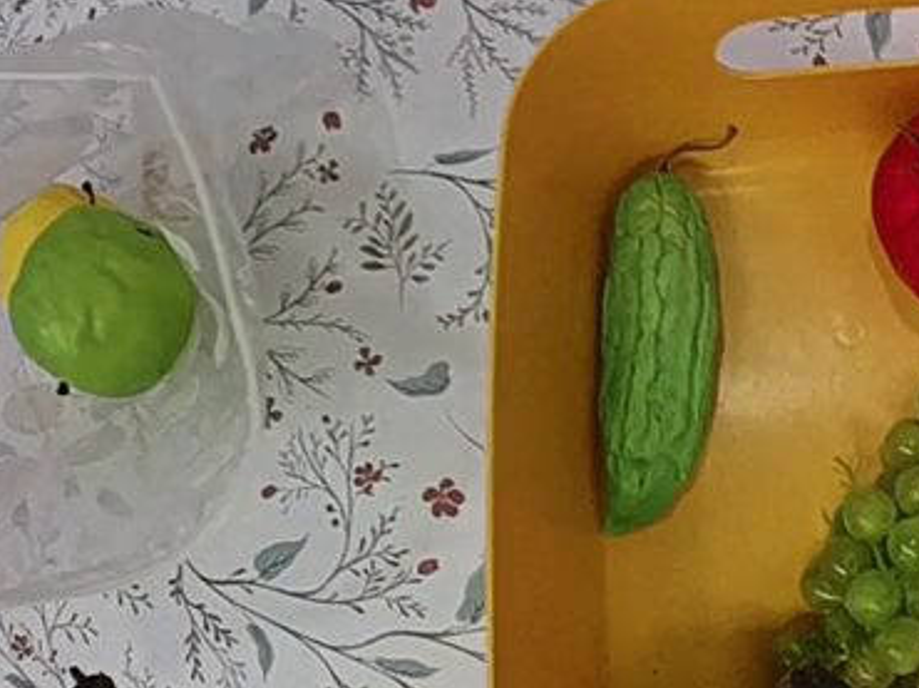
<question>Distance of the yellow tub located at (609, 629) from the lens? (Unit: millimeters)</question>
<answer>about 290 mm</answer>
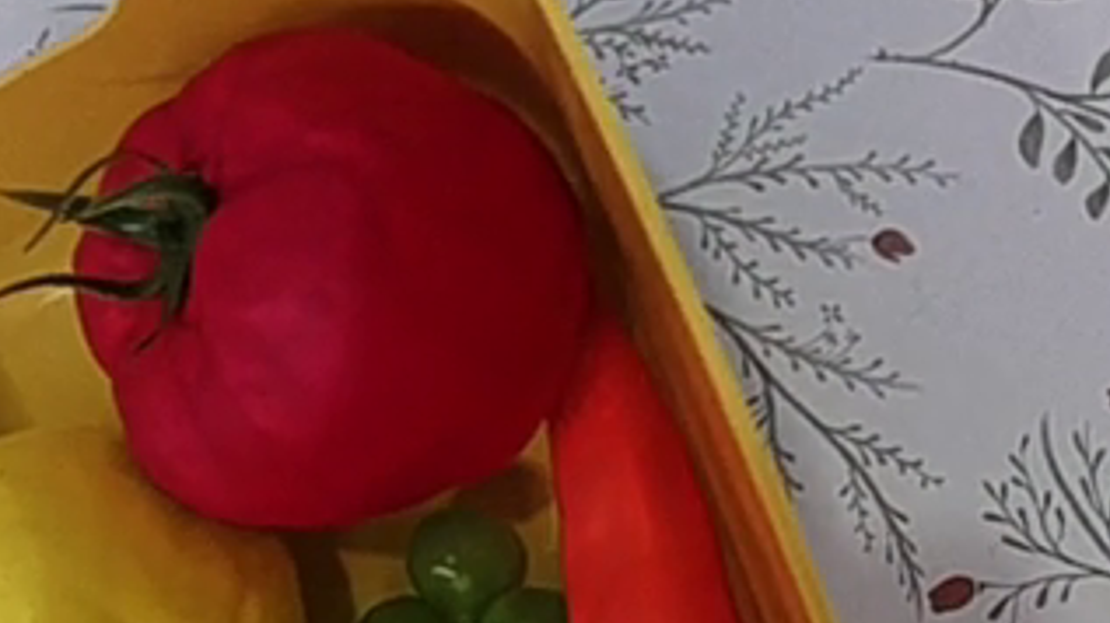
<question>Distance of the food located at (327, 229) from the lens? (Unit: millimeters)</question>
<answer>about 144 mm</answer>
